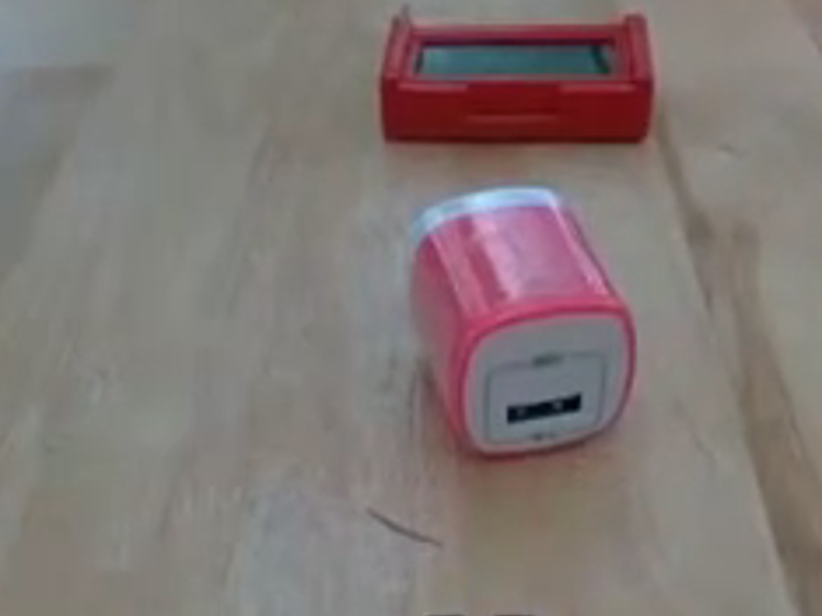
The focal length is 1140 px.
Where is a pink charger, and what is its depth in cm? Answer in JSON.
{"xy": [515, 302], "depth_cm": 16.8}
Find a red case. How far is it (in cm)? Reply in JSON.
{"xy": [477, 110], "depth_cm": 26.1}
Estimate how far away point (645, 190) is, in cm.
24.4
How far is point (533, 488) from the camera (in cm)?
18.0
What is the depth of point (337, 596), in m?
0.166
